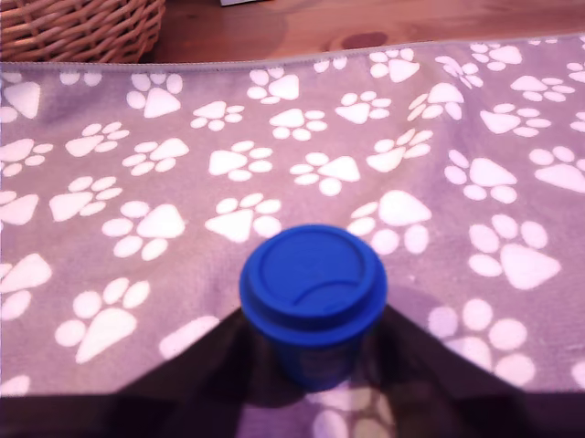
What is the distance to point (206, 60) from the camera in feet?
1.04

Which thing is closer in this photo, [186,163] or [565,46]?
[186,163]

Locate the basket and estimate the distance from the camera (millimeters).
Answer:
(81, 28), 248 millimeters

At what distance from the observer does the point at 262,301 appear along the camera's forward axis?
0.09 m

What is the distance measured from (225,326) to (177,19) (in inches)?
14.59

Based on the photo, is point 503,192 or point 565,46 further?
point 565,46

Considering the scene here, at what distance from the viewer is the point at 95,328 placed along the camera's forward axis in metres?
0.14

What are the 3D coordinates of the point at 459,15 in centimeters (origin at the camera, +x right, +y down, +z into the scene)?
(13.6, -16.5, 33.9)

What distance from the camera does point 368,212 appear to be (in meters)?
0.17

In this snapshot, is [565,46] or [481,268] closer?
[481,268]

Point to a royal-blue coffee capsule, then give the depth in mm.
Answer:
(313, 290), 96 mm

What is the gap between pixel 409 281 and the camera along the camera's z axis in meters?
0.15

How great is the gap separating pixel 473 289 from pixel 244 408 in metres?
0.09

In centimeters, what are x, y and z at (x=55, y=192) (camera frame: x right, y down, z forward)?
(-11.5, -1.3, 20.3)

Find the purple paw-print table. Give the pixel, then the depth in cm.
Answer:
[165, 137], 23.2 cm

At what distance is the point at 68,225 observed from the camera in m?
0.18

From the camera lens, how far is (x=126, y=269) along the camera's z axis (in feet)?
0.54

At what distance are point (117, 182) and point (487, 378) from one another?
0.18 meters

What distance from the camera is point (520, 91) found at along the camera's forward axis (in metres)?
0.24

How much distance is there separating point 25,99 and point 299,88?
159 mm
